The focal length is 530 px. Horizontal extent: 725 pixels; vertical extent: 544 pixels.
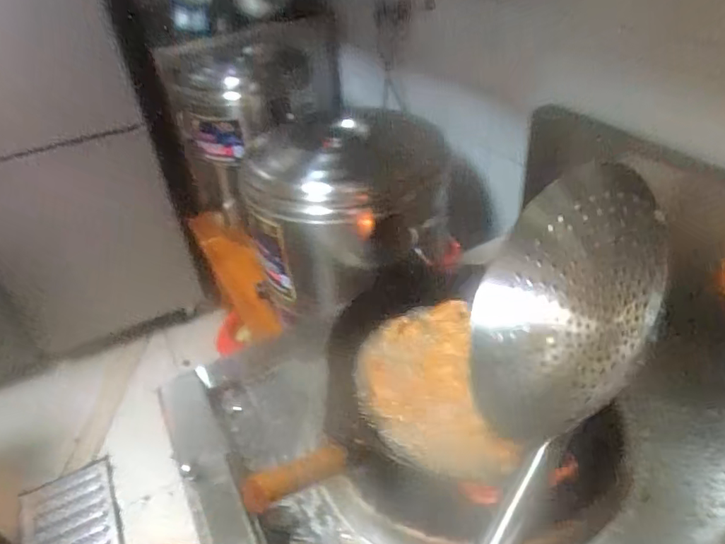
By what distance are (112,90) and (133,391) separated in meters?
0.94

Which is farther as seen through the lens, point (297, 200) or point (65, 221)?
point (65, 221)

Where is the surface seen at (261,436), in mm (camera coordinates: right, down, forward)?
(-152, 246, 795)

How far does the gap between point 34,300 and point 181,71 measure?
1.37m

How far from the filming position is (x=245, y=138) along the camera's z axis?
1226mm

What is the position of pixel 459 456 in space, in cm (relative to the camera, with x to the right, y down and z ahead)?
(11.4, 21.6, 62.2)

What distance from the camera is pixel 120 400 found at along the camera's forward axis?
170.7 centimetres

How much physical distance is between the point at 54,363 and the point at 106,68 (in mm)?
967

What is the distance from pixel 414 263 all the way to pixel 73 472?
4.012ft

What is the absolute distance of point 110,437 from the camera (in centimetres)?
161.4

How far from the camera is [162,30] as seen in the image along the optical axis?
4.210 feet

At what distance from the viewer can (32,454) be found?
1556mm

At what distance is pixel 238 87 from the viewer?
1172 millimetres

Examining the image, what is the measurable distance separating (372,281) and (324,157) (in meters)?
0.26

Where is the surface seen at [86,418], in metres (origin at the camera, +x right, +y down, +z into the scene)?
(-0.860, 0.457, 1.658)

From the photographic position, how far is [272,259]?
3.350ft

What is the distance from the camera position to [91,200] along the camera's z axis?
6.408ft

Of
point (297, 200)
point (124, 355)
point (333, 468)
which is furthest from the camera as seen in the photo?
point (124, 355)

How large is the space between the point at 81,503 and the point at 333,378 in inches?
43.06

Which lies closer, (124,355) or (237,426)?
(237,426)

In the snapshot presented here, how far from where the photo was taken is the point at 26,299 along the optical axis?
214.1cm

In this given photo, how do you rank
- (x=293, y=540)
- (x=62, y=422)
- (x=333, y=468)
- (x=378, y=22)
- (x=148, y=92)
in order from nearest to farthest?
(x=333, y=468) < (x=293, y=540) < (x=378, y=22) < (x=148, y=92) < (x=62, y=422)

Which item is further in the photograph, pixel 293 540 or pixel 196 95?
pixel 196 95
